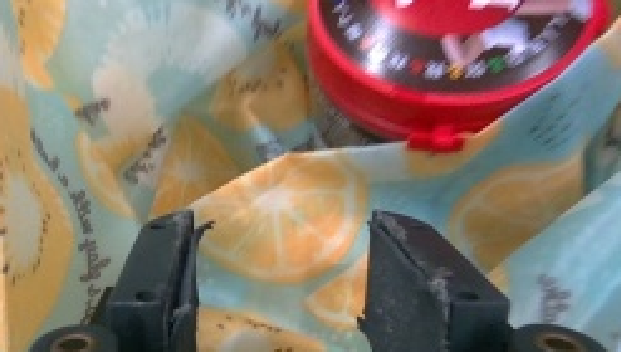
Given 65 millimetres, is the tin located at 458,21 nearer the camera than that?
(A) No
(B) Yes
(A) No
Find the distance between point 413,104 and the camera.
(A) 1265 millimetres
(B) 265 millimetres
(C) 579 millimetres
(D) 121 millimetres
(D) 121 millimetres
distance from camera to point 350,8?
(A) 31 millimetres
(B) 269 millimetres
(C) 64 millimetres
(D) 131 millimetres
(D) 131 millimetres
